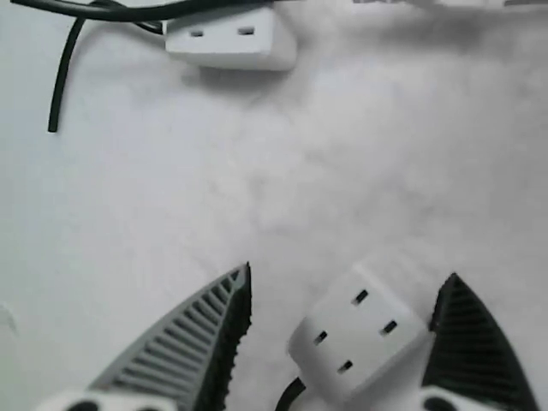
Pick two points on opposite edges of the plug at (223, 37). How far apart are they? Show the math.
Physical size ≈ 4.9 cm
Edge pixels: (165, 37), (294, 37)
Apparent size = 294 - 165 = 129 px
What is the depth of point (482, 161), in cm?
11.6
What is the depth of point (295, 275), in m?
0.156
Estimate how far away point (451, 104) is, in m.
0.118
